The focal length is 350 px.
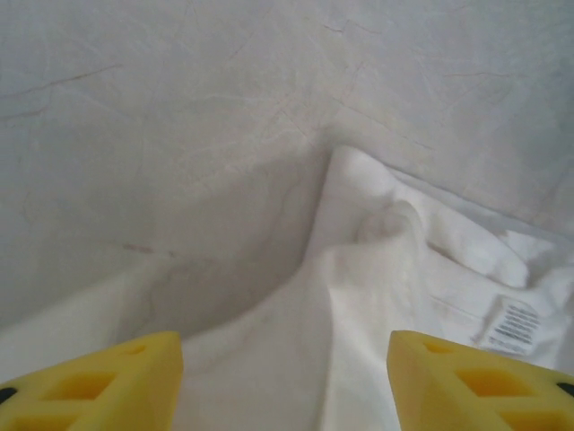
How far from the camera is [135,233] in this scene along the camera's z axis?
0.385 ft

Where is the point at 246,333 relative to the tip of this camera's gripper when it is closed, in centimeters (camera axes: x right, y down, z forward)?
(-1.3, 0.6, 3.0)

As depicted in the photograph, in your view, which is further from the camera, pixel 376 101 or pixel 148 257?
pixel 376 101

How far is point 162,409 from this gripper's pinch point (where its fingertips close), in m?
0.032

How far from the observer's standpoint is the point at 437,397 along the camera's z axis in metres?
0.067

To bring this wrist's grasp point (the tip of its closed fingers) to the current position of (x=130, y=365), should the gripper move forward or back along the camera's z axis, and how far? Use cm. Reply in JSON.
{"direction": "back", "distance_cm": 2.0}

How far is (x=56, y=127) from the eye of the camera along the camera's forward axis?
0.352ft

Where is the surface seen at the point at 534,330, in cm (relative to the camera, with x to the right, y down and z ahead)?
(12.1, 5.5, 16.6)

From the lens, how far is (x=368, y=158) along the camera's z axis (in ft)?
0.476

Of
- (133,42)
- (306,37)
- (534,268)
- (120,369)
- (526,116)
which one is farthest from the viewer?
(526,116)

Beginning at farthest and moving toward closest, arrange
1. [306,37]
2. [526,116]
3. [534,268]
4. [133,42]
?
[526,116]
[534,268]
[306,37]
[133,42]

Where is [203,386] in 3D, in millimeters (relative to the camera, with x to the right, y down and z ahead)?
(-26, 56, 116)

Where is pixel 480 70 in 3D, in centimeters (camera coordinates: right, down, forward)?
(11.1, -8.2, 19.4)

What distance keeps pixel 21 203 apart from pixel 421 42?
0.602ft

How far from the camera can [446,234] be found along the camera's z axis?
0.159 meters

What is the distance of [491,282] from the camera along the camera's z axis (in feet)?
0.524

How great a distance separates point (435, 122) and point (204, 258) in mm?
134

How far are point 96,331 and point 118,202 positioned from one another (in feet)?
0.138

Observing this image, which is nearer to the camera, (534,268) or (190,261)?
(190,261)

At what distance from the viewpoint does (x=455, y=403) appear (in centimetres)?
6.0

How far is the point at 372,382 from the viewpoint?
118 millimetres

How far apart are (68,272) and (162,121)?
0.188 feet

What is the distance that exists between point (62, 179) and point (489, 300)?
0.583 ft

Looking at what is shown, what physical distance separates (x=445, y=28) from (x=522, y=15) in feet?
0.233

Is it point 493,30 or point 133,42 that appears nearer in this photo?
point 133,42

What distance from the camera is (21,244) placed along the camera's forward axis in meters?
0.103

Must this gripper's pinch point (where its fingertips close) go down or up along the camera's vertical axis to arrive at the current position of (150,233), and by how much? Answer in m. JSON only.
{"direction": "up", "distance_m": 0.029}
